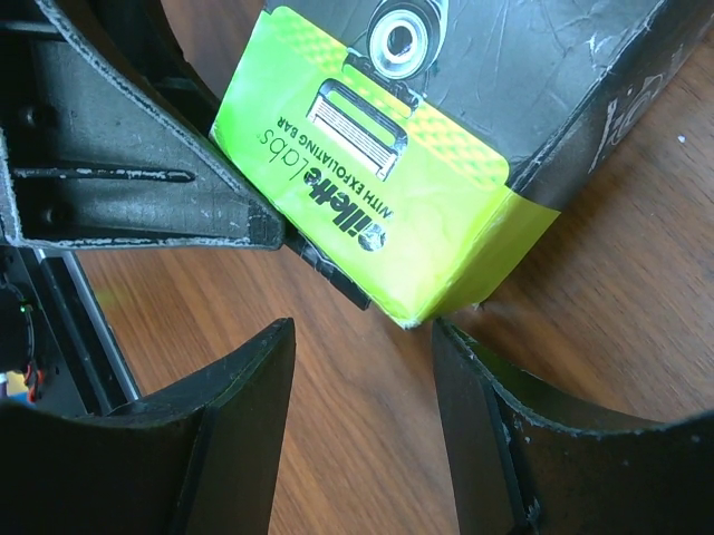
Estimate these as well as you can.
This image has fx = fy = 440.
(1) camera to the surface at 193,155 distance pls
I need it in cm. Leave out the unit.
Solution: 14
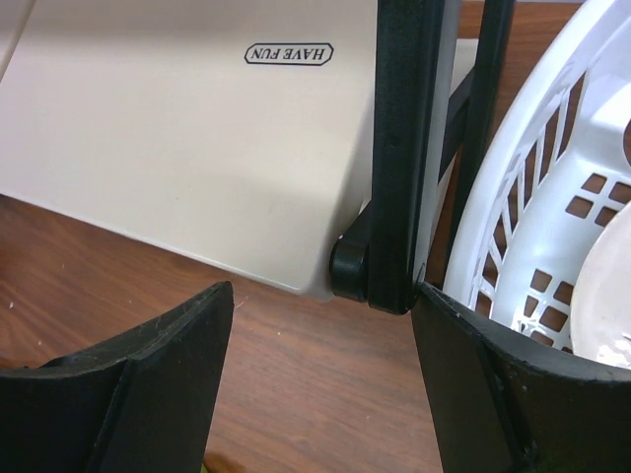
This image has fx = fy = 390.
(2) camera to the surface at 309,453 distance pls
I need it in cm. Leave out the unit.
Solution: 35
